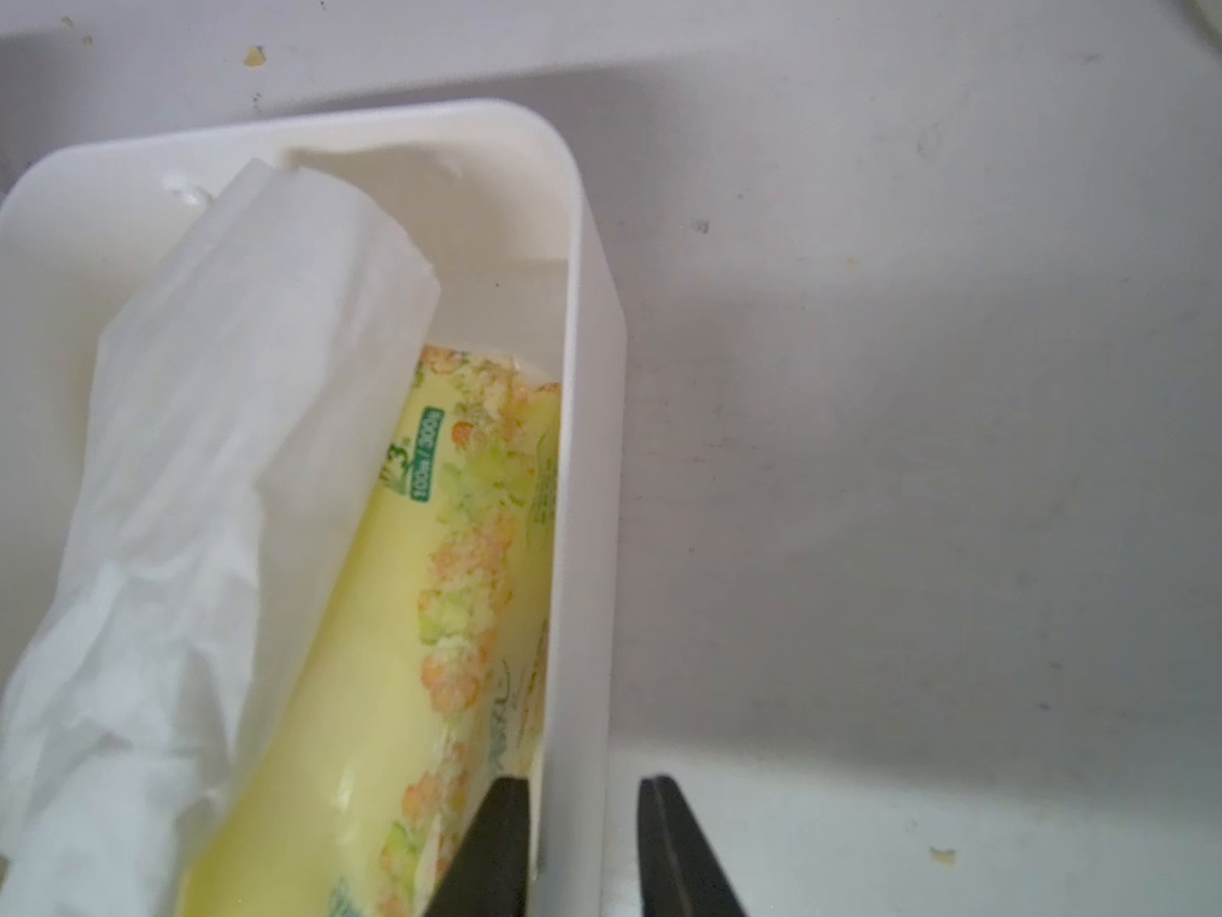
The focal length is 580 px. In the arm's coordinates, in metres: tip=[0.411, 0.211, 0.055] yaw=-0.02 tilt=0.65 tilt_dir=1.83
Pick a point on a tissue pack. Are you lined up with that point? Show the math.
Tissue pack: at (323, 679)
Where the gripper would land if lowered vertically: (577, 806)
Error right in the image ≈ -0.043 m
Error up in the image ≈ 0.018 m
Image right, in the arm's axes = (cos(yaw), sin(yaw)) = (cos(-0.02), sin(-0.02)) = (1.000, -0.020)
Image up, in the arm's axes = (-sin(yaw), cos(yaw)) = (0.020, 1.000)
Move = error right · image right + error up · image up = -0.043 · (1.000, -0.020) + 0.018 · (0.020, 1.000) = (-0.043, 0.019) m
Goal = tip + move = (0.411, 0.211) + (-0.043, 0.019) = (0.368, 0.230) m
Length of the move = √((-0.043)² + 0.019²) = 0.047 m
Lined up (within 0.02 m)? 0.047 ≥ 0.02, so no
